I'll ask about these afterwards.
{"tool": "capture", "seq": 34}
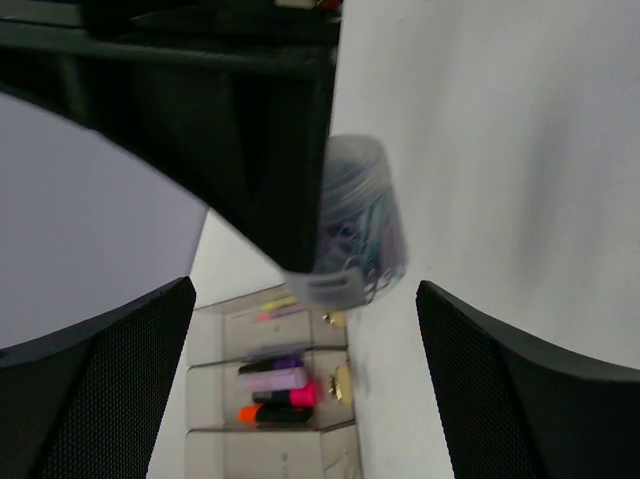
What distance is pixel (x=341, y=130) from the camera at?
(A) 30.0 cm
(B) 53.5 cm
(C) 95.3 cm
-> (B)
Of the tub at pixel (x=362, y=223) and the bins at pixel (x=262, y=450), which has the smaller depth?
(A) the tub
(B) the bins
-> (A)
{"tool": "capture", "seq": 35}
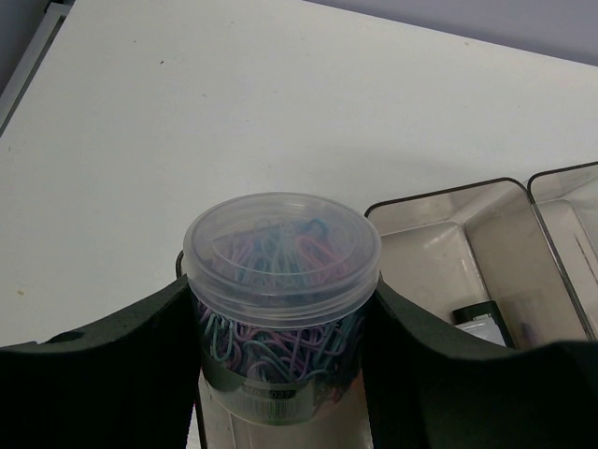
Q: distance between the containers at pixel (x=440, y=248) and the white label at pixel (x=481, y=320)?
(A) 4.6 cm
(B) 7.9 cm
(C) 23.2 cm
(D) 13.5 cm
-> (A)
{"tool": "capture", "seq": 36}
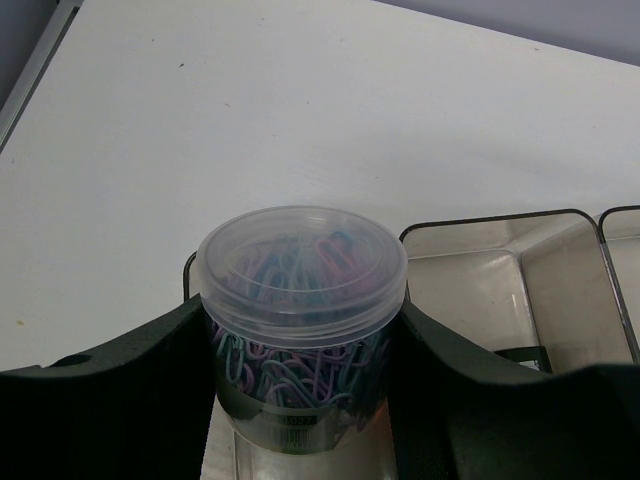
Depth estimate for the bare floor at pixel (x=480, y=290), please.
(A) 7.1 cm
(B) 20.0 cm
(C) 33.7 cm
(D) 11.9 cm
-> (B)
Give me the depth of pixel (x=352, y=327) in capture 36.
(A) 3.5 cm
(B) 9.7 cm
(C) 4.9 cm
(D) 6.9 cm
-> (B)
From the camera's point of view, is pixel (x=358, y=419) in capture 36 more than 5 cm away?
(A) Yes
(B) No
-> (A)
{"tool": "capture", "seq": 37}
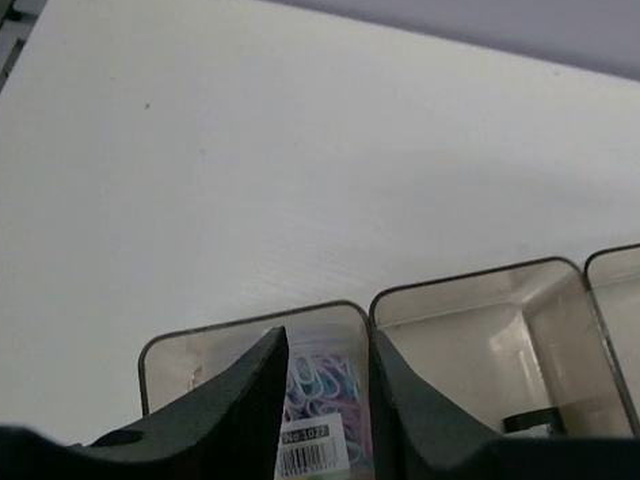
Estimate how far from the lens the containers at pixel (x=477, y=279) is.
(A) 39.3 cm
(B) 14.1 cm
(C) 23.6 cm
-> (C)
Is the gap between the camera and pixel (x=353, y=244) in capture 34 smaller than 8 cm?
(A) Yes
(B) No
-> (B)
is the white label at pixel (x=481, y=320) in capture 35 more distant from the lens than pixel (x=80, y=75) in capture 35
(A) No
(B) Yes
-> (A)
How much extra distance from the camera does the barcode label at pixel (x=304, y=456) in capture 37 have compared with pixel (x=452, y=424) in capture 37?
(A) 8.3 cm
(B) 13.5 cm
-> (A)
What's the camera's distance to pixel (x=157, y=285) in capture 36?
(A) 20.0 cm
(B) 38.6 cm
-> (A)
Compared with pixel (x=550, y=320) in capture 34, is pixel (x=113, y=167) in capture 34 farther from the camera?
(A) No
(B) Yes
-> (B)
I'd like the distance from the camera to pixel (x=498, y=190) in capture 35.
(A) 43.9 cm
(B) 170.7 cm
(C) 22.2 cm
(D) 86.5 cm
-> (C)
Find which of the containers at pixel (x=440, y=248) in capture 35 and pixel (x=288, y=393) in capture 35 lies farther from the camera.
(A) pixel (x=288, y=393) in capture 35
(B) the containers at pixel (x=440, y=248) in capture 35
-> (B)
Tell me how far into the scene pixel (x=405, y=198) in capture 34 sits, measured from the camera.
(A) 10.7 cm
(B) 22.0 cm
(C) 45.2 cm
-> (C)
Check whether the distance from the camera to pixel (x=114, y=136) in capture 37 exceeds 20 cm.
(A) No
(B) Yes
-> (B)
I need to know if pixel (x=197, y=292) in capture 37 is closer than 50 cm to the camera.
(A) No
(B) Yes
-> (B)
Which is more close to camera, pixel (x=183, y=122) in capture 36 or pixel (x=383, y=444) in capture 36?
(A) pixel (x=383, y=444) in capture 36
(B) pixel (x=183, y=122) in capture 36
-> (A)
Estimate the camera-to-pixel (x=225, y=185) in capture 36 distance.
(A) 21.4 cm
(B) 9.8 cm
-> (A)
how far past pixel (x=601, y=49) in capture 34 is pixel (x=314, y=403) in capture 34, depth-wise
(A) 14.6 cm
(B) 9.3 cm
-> (B)
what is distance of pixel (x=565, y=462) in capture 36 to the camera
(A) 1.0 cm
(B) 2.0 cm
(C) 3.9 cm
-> (C)
